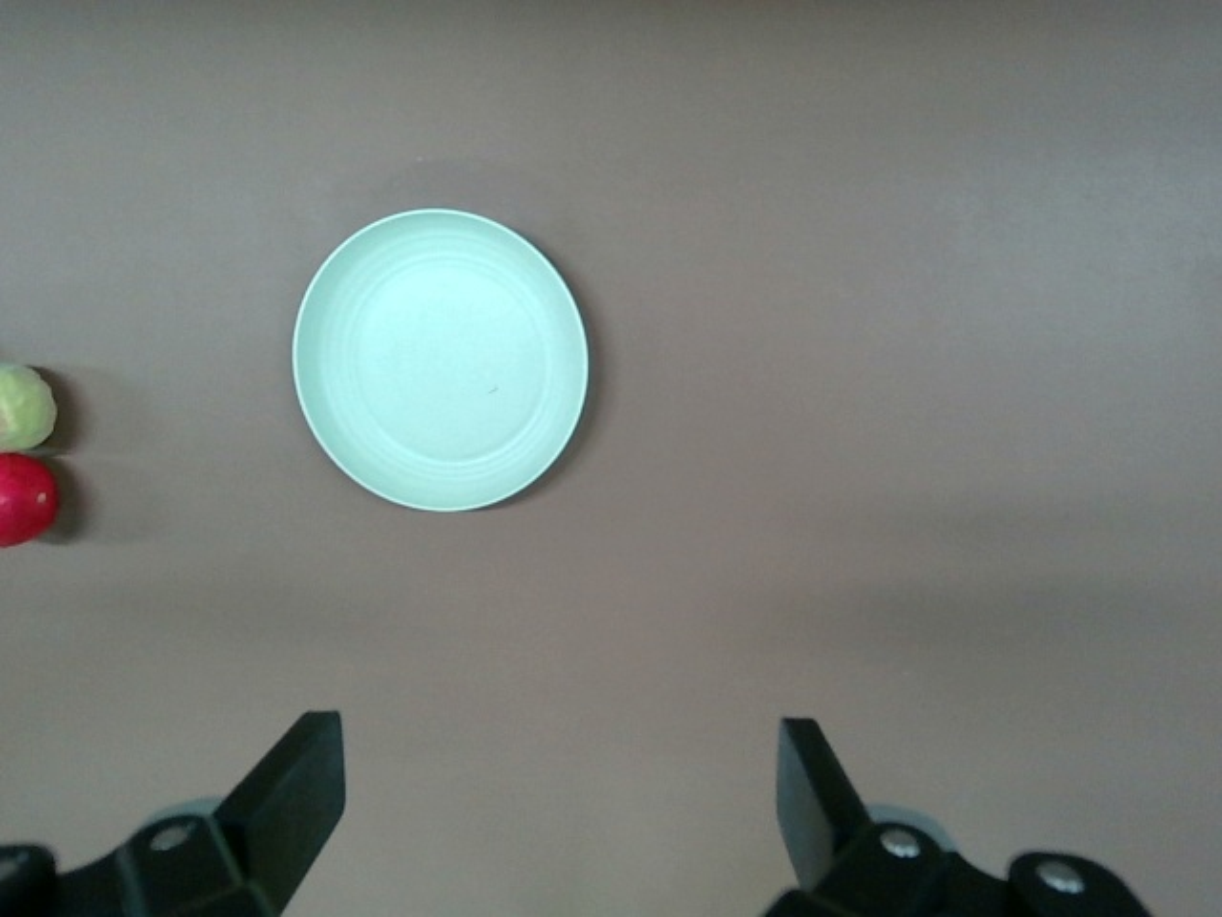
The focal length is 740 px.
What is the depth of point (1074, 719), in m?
0.59
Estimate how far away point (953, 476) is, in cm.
56.6
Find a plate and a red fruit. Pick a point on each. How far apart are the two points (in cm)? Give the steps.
Plate: at (440, 339), depth ≈ 57.4 cm
Red fruit: at (27, 486), depth ≈ 57.6 cm
Difference across the image ≈ 34.6 cm
Depth difference = 57.6 - 57.4 = 0.2 cm
Straight-line distance = √(difference across the image² + depth difference²) = √(34.6² + 0.2²) = 34.6 cm
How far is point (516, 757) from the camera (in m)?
0.63
